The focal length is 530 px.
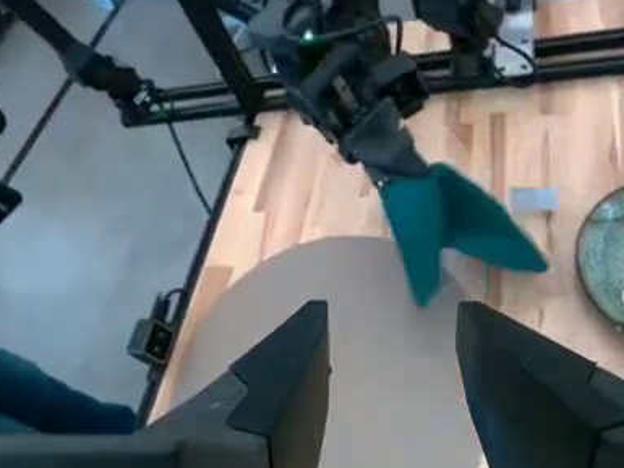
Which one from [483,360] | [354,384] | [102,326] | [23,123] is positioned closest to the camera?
[483,360]

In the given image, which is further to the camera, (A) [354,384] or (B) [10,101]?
(B) [10,101]

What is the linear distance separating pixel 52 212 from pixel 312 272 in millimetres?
2045

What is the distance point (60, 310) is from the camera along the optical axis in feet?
6.621

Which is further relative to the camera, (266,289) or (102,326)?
(102,326)

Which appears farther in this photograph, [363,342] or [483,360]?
[363,342]

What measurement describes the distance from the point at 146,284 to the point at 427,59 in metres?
1.446

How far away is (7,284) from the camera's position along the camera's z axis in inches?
86.93

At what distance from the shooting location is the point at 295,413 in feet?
0.222

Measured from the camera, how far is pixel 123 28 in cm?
310.3

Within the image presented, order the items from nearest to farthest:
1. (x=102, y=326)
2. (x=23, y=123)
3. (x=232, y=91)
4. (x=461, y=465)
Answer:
(x=461, y=465), (x=232, y=91), (x=102, y=326), (x=23, y=123)

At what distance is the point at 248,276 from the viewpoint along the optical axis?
28.02 inches

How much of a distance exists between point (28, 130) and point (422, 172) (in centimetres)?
284.1

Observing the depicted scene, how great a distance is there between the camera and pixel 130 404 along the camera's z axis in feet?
5.513

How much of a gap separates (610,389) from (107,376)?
1898 millimetres

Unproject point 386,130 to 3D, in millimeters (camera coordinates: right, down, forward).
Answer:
(69, -95, 481)

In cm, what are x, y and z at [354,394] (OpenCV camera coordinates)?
(4.7, 17.5, 56.9)

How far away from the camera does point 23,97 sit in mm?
3012

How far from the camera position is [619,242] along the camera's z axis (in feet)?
1.784

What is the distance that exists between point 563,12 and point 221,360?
71.5 cm

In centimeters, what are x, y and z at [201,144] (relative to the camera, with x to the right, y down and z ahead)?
(-46.3, -37.8, 226.8)

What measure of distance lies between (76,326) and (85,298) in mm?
113

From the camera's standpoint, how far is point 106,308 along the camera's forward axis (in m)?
1.945
